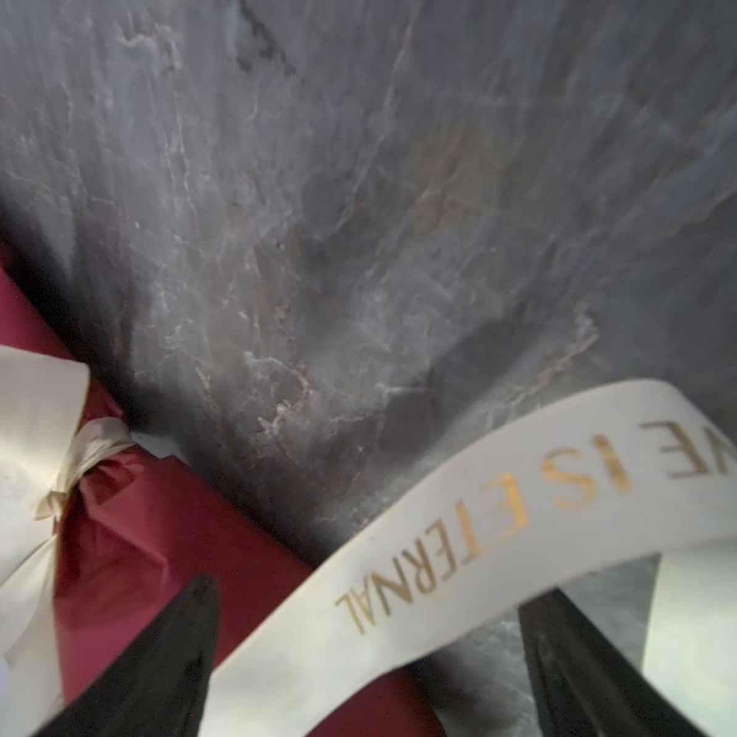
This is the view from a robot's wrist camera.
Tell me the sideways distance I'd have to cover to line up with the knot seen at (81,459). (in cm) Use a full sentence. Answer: The left/right displacement of the knot seen at (81,459) relative to the tool tip is 11.0cm left.
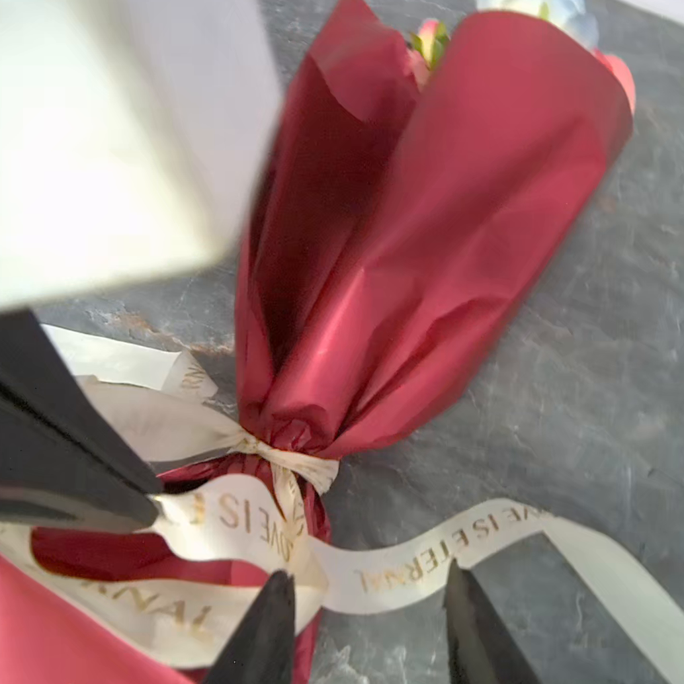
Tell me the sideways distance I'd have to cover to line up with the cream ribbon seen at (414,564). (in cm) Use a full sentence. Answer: The left/right displacement of the cream ribbon seen at (414,564) relative to the tool tip is 2.4cm right.
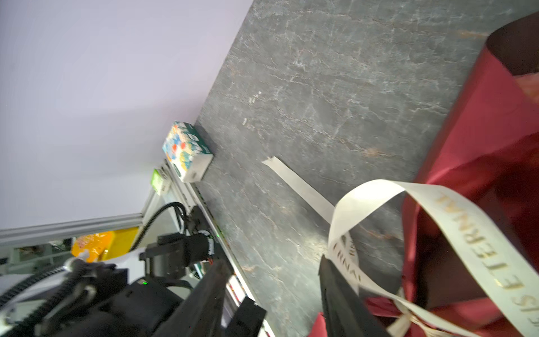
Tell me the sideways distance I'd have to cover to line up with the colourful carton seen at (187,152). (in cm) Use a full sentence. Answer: The left/right displacement of the colourful carton seen at (187,152) relative to the tool tip is 20.2cm left.
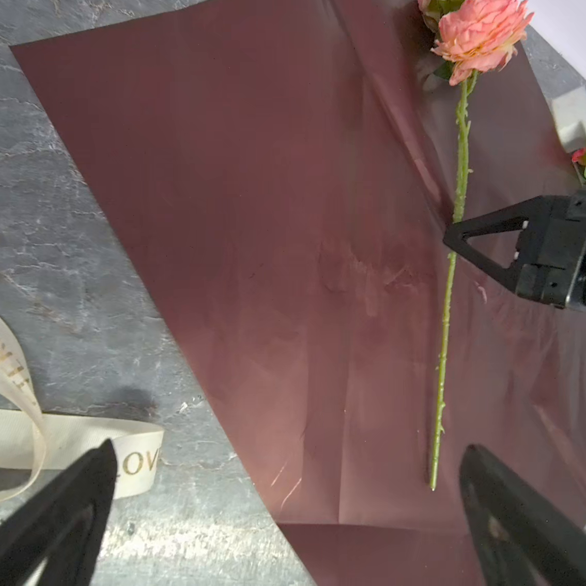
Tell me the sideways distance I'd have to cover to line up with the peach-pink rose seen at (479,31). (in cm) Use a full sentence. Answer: The left/right displacement of the peach-pink rose seen at (479,31) relative to the tool tip is 17.1cm right.
